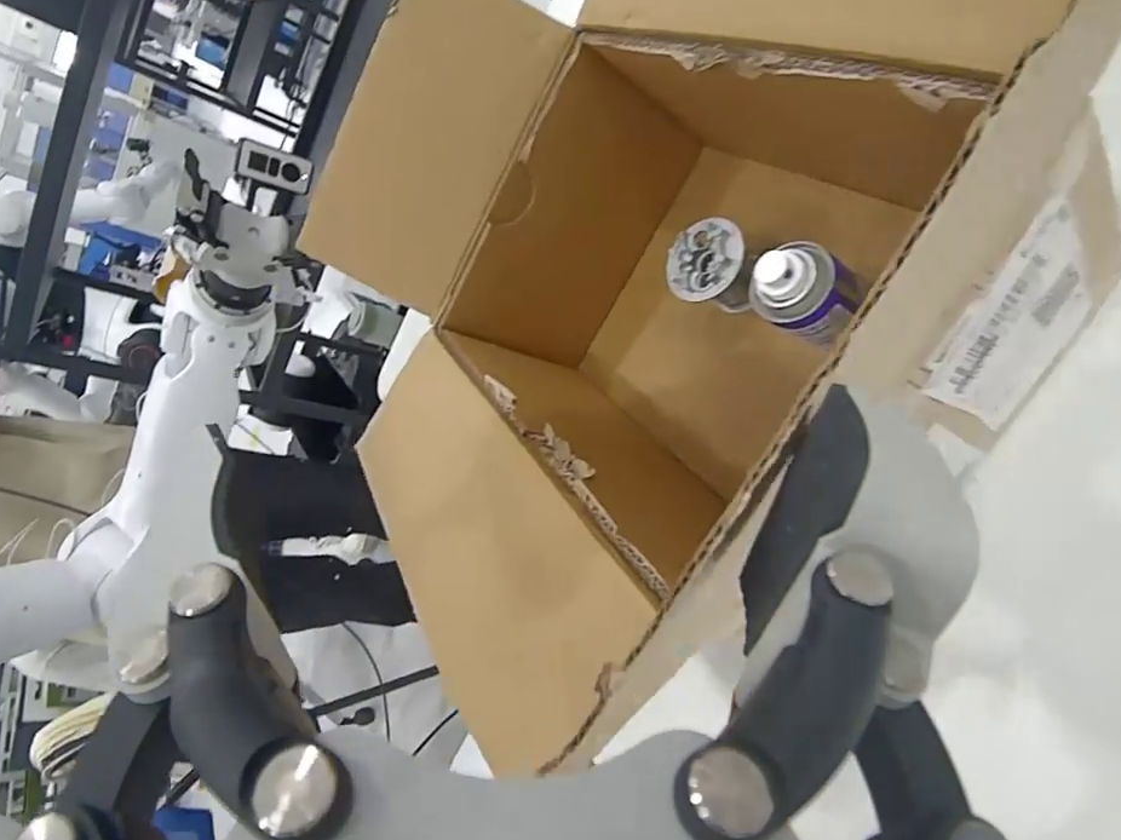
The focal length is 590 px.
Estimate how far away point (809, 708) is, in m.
0.06
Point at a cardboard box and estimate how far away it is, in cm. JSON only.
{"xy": [878, 85], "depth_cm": 22.7}
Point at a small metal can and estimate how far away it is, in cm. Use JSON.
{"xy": [808, 293], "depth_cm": 28.3}
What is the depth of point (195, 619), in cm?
7.5
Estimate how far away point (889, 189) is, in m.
0.34
